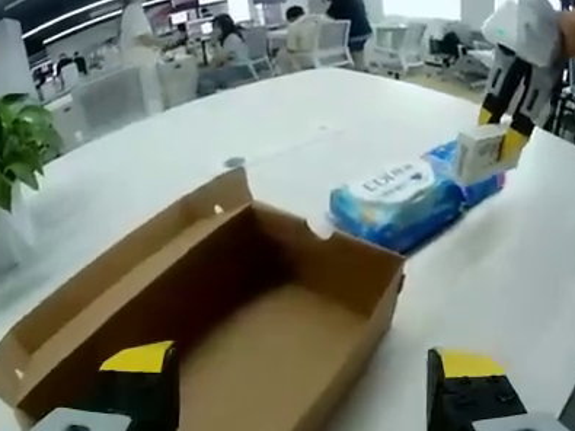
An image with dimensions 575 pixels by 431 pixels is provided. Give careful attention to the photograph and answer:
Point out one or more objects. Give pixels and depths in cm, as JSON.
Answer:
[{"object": "shoe box", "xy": [211, 321], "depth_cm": 28.7}]

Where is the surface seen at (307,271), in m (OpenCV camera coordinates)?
(0.019, 0.053, 0.292)

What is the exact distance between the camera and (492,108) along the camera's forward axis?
29.1 cm

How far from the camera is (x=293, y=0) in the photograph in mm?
5400

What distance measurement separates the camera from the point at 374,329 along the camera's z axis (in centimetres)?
20.6

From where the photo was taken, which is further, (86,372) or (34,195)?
(34,195)

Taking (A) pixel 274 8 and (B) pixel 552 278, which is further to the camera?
(A) pixel 274 8

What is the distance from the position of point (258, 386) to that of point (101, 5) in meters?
7.104

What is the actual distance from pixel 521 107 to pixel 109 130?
6.323ft

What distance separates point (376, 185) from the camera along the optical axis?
13.30 inches

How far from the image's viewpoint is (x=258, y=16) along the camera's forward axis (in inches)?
132.56

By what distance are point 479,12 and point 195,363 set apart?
5.449m

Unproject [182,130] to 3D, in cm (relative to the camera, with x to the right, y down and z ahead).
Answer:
(-27.6, -22.5, 76.2)

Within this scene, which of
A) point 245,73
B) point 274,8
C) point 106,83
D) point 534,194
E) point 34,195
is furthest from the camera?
point 274,8

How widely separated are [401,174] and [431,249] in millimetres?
96

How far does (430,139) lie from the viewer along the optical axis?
559mm

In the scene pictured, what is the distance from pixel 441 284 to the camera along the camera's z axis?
0.951 feet

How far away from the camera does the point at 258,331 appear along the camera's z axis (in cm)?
27.5
